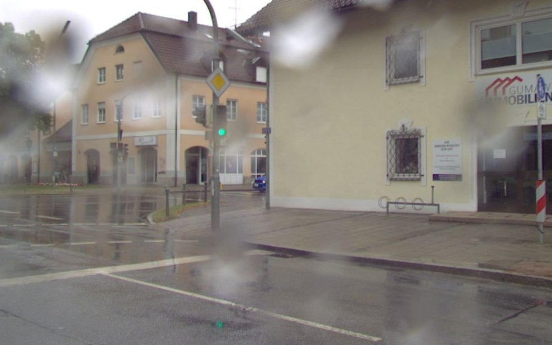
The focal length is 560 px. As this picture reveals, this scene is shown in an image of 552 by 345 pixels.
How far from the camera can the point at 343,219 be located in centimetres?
1553

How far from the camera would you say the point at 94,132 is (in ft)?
148

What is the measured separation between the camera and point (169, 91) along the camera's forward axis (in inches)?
1560

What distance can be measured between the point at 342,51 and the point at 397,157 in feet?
12.5

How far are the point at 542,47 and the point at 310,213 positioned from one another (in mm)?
8252

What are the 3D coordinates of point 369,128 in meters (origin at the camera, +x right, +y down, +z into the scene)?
(2.82, -1.29, 16.70)

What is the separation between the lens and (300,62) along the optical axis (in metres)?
18.6

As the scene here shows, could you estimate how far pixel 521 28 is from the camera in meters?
13.7

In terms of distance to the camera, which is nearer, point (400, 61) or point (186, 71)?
point (400, 61)

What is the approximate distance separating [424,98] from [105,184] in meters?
33.8

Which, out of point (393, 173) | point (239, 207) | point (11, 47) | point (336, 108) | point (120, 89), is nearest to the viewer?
point (393, 173)

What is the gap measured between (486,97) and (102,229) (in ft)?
118

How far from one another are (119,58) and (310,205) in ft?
98.0

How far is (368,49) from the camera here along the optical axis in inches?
657

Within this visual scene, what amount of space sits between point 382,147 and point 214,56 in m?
27.7

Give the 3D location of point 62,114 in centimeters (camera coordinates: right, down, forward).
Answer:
(-1996, -532, 5191)

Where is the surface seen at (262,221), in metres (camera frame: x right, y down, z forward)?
(-0.38, 1.32, 15.48)

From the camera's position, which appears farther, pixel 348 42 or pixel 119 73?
pixel 119 73

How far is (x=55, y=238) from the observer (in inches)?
1452

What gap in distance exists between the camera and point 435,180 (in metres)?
15.3

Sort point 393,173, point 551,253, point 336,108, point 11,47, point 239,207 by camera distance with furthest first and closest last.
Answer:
point 11,47
point 239,207
point 336,108
point 393,173
point 551,253

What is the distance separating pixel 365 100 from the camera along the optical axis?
1681cm

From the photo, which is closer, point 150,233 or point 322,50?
point 150,233
